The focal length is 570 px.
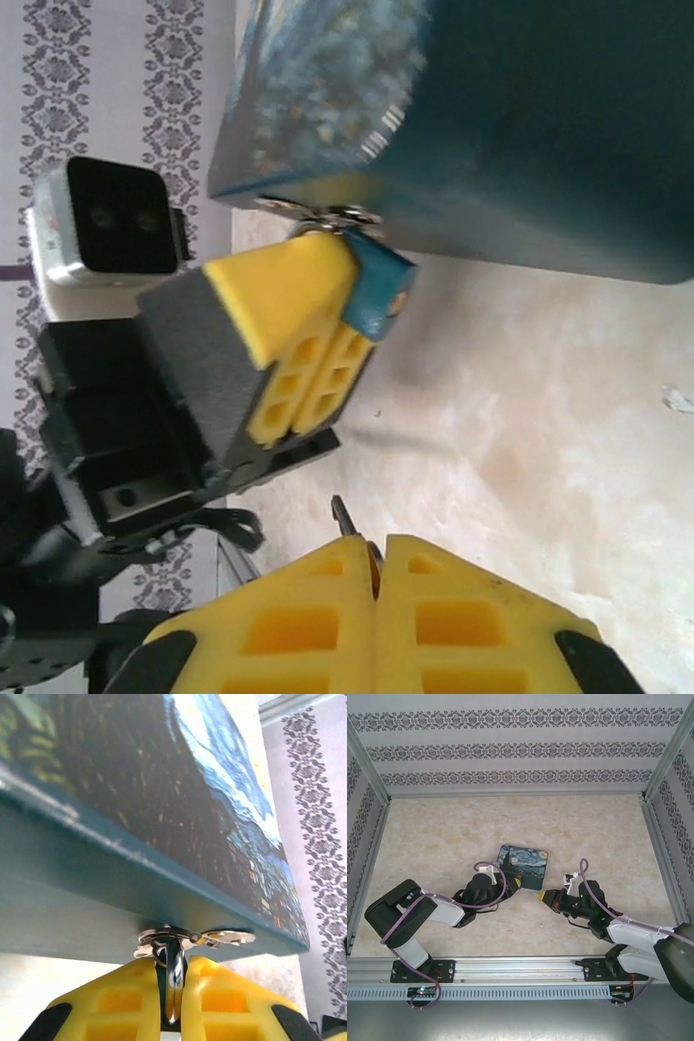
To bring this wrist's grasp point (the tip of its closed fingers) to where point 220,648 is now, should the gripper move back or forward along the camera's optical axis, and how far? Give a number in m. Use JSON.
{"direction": "back", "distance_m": 0.031}

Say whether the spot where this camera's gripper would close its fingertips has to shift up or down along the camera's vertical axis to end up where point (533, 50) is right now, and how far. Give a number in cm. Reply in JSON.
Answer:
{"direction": "up", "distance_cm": 7.9}

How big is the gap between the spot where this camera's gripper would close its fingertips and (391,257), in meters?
0.09

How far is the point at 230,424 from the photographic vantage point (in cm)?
15.9

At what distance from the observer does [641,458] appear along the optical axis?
0.484 ft

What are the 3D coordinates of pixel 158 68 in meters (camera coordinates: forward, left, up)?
(0.741, 0.242, 0.357)

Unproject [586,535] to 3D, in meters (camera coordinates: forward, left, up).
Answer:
(0.165, -0.071, -0.056)

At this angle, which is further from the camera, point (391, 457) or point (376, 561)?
point (391, 457)

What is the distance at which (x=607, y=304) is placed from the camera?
0.16 metres

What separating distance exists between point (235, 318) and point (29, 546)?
5.90 inches

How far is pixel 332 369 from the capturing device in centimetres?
17.7

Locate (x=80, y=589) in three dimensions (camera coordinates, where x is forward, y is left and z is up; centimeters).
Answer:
(25.2, 11.7, -10.6)

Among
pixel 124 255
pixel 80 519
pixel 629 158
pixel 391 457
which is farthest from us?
pixel 391 457

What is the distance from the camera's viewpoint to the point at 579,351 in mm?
170

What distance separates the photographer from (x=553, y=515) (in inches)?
7.00

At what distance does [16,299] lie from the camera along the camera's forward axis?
2.231ft

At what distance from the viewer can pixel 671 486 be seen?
0.14m

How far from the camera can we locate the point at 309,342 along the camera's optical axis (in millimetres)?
163

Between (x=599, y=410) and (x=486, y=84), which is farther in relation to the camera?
(x=599, y=410)

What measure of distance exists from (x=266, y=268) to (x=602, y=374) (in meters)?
0.10

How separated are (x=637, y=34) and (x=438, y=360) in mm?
169

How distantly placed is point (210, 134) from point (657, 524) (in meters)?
0.75

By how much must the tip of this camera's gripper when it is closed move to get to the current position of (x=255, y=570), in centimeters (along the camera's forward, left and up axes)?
(46.4, 9.5, -18.2)

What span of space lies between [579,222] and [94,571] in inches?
9.04

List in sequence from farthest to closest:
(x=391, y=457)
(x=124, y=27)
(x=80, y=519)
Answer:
(x=124, y=27) → (x=391, y=457) → (x=80, y=519)

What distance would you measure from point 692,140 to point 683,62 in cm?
1.3
